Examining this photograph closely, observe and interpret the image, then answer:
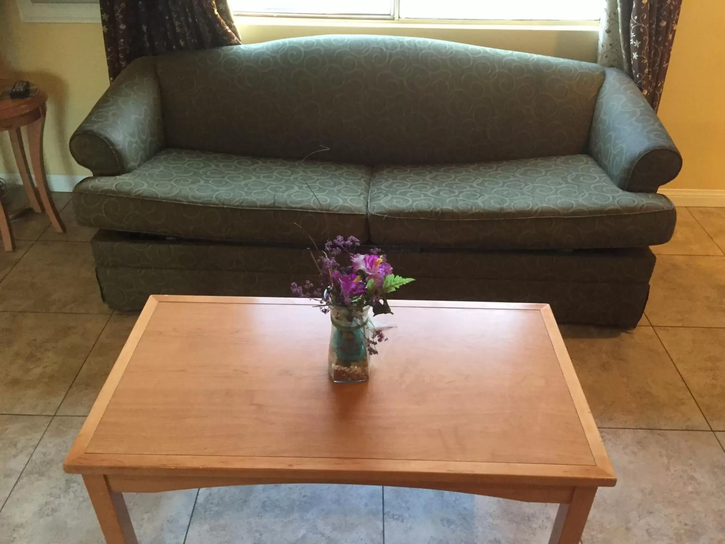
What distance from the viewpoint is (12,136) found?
2549 millimetres

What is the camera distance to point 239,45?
246 cm

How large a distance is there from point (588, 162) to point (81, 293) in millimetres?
2023

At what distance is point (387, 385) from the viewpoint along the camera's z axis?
132cm

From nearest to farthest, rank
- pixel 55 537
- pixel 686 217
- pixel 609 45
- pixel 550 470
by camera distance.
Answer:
1. pixel 550 470
2. pixel 55 537
3. pixel 609 45
4. pixel 686 217

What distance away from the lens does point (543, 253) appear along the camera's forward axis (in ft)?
6.73

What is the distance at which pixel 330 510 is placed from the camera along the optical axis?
60.1 inches

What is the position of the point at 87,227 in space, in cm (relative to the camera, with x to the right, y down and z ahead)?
(-104, -17, 228)

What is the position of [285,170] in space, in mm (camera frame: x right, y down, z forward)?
(-292, -387, 2279)

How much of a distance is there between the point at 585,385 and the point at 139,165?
68.4 inches

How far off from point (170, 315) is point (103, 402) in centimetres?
32

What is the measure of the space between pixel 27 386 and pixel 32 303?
1.59 feet

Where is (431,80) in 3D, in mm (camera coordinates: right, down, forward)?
(273, -760, 2387)

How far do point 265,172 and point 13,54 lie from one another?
1465mm

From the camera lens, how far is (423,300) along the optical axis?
5.69ft

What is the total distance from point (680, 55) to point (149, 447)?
8.94 feet

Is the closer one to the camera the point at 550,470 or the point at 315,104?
the point at 550,470

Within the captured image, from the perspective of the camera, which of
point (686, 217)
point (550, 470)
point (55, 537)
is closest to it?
point (550, 470)

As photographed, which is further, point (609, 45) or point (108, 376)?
point (609, 45)

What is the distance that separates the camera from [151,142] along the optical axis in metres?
2.31

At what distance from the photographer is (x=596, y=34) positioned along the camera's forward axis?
8.55 feet

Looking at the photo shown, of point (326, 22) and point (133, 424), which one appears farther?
point (326, 22)

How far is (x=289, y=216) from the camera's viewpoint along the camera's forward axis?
199cm
